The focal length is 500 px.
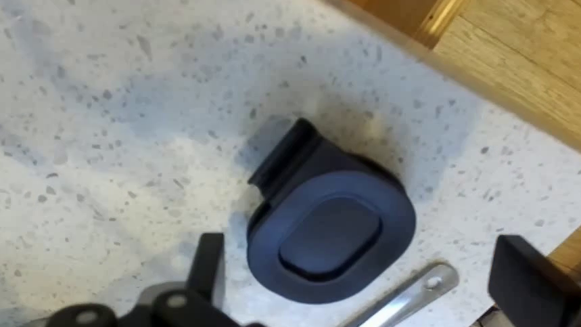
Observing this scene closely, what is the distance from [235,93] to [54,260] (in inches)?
4.03

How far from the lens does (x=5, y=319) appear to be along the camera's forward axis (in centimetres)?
20.6

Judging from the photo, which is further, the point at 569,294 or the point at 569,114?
the point at 569,114

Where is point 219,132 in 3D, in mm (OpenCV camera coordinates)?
(-24, -11, 169)

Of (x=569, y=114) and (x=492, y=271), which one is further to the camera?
(x=569, y=114)

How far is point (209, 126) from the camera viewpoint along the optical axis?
16.8 centimetres

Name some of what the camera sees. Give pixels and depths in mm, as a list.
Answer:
- white counter (151,174): 175 mm
- metal spoon handle (387,319): 219 mm

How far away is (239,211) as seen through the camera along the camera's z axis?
0.613 ft

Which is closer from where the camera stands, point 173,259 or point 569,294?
point 569,294

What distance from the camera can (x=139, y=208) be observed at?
18.2 centimetres

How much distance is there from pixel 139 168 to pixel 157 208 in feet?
0.06

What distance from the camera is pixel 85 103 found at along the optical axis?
0.524ft

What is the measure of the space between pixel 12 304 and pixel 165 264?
7.0cm

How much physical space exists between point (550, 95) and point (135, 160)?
123.3 centimetres

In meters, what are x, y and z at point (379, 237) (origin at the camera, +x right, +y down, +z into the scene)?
(0.032, 0.027, 0.181)

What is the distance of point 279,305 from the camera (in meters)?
0.21

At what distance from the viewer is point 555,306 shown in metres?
0.13

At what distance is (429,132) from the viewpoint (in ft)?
0.58
